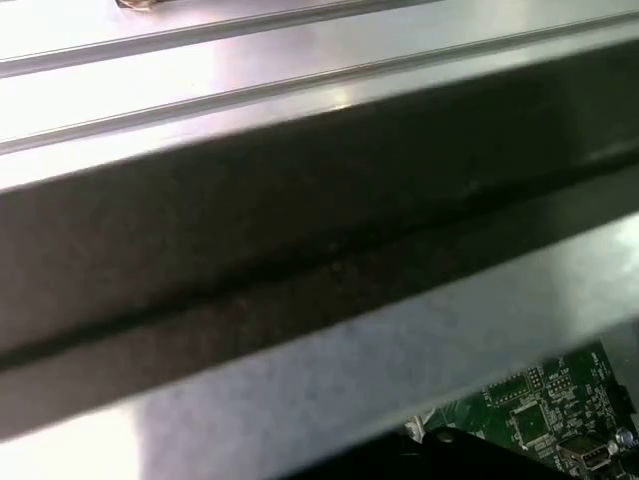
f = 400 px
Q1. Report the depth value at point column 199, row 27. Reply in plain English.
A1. 8.0in, roughly.

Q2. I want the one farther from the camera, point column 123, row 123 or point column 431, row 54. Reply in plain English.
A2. Point column 431, row 54 is the more distant one.

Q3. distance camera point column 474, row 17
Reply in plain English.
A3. That's 9.1in.

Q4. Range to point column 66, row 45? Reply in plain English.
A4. Somewhere near 7.5in.

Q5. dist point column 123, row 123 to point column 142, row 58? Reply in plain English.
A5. It comes to 1.4in.

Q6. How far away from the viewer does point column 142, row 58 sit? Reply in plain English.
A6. Maybe 7.7in.

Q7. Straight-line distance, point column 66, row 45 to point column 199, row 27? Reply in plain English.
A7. ~2.5in

